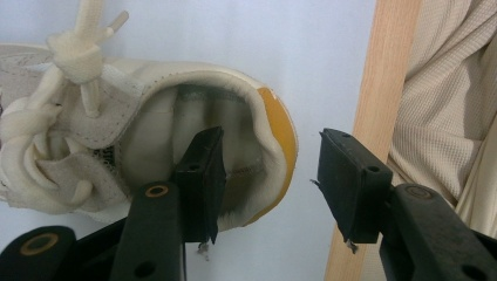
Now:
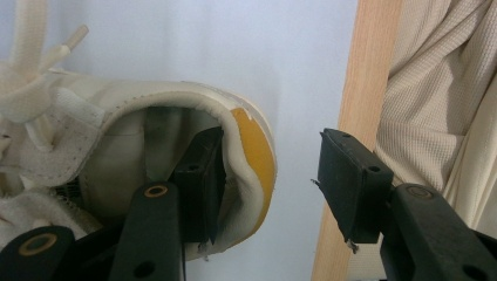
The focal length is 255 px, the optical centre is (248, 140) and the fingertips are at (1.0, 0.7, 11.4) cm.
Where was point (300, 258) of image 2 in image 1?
[314, 251]
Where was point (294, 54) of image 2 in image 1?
[313, 49]
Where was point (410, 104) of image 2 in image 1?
[428, 108]
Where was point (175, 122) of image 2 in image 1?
[201, 104]
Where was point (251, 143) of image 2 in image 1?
[276, 118]
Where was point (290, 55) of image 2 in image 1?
[309, 50]
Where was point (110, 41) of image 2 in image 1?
[145, 28]
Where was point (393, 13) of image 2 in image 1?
[411, 12]
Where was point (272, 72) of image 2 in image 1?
[291, 65]
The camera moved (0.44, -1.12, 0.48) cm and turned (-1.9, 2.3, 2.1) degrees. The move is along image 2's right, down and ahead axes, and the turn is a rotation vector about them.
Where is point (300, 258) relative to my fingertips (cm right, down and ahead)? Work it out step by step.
In image 1: (314, 251)
Lens distortion: small
With the camera's turn undone = (314, 251) rotated by (1.9, -2.3, -2.1) degrees = (306, 238)
Disparity in y = 238 − 258 = -20 px
Pixels from centre = 238 − 140 = 98 px
Depth = (focal length × move down − pixels from centre × move ahead) / disparity = (255 × (-1.12) − 98 × 0.48) / (-20) = (-285.6 − 47.04) / (-20) = -332.64 / (-20) = 16.6 cm
Right of the camera = (x − centre x) × depth / focal length = (300 − 248) × 16.6 / 255 = 3.4 cm
Down from the camera = (y − centre y) × depth / focal length = (258 − 140) × 16.6 / 255 = 7.7 cm
Offset = (right, down, depth) − fingertips = (3.4, 7.7, 16.6) − (1.0, 0.7, 11.4) = (2.4, 7.0, 5.2) cm
Is that point where the fingertips would close? no
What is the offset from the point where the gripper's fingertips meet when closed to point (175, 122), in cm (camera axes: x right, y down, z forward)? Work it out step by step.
In image 1: (201, 104)
Lens distortion: small
With the camera's turn undone = (201, 104) rotated by (1.9, -2.3, -2.1) degrees = (189, 97)
Disparity in y = 97 − 122 = -25 px
Pixels from centre = 97 − 140 = -43 px
Depth = (focal length × move down − pixels from centre × move ahead) / disparity = (255 × (-1.12) − (-43) × 0.48) / (-25) = (-285.6 − (-20.64)) / (-25) = -264.96 / (-25) = 10.6 cm
Right of the camera = (x − centre x) × depth / focal length = (175 − 248) × 10.6 / 255 = -3.0 cm
Down from the camera = (y − centre y) × depth / focal length = (122 − 140) × 10.6 / 255 = -0.7 cm
Offset = (right, down, depth) − fingertips = (-3.0, -0.7, 10.6) − (1.0, 0.7, 11.4) = (-4.0, -1.4, -0.8) cm
Is that point where the fingertips would close? maybe
